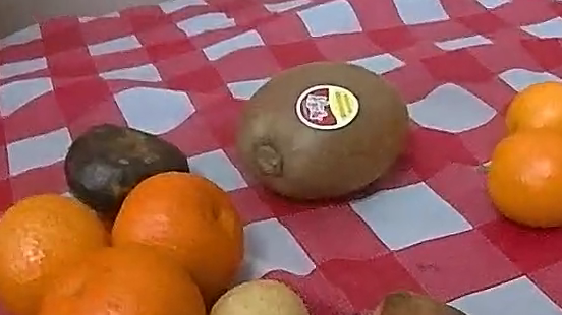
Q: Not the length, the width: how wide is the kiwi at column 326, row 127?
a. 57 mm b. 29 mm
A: a.
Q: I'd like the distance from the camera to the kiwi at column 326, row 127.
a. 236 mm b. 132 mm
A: a.
